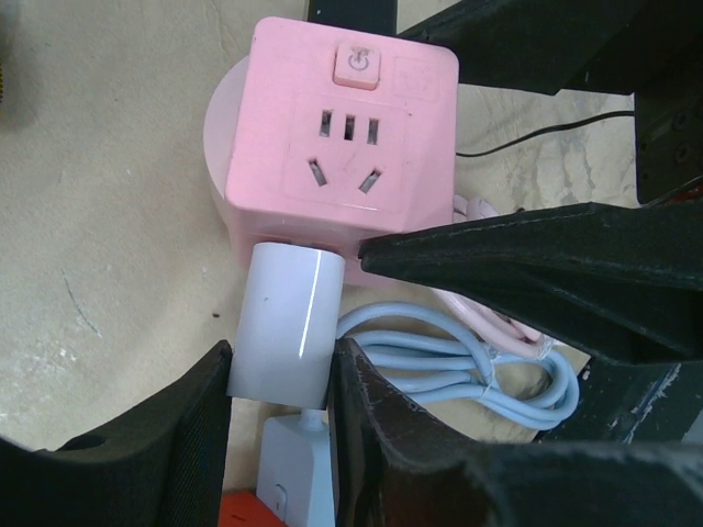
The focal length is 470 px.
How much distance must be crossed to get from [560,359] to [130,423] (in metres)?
0.282

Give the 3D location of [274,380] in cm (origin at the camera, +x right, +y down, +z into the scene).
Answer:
(-2.0, 2.9, 11.7)

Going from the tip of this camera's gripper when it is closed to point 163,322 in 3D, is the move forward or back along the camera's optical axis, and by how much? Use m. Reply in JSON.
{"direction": "forward", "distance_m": 0.074}

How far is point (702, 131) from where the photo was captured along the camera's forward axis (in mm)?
127

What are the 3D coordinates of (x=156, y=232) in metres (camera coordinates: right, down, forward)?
(-0.093, -0.015, 0.217)

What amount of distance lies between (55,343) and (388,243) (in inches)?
6.65

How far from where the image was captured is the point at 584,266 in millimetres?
95

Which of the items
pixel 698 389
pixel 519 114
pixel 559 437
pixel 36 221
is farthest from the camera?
pixel 698 389

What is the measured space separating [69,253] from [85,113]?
0.063 m

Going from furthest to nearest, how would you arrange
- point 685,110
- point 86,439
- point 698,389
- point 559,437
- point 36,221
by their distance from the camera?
1. point 698,389
2. point 559,437
3. point 36,221
4. point 685,110
5. point 86,439

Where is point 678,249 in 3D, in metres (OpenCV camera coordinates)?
(0.056, -0.002, 0.085)

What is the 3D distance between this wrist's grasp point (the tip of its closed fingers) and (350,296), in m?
0.116

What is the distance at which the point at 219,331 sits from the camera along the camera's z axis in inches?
9.15

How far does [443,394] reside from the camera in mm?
254

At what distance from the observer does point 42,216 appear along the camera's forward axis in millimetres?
196

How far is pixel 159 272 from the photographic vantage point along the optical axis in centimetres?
21.9

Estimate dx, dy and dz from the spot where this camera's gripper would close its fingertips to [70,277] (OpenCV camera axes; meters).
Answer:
(-0.107, -0.019, 0.056)

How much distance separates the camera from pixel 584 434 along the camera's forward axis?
0.339 metres

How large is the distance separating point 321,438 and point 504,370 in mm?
142

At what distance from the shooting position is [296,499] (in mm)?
218

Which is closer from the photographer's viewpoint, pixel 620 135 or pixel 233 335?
pixel 233 335

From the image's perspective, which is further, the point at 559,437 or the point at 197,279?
the point at 559,437

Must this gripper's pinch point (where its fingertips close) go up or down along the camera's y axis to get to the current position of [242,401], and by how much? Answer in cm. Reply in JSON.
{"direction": "down", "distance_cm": 4.6}

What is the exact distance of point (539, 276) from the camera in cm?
11.1

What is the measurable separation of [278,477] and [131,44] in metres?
0.215

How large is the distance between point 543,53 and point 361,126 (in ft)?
0.191

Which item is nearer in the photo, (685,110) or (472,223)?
(472,223)
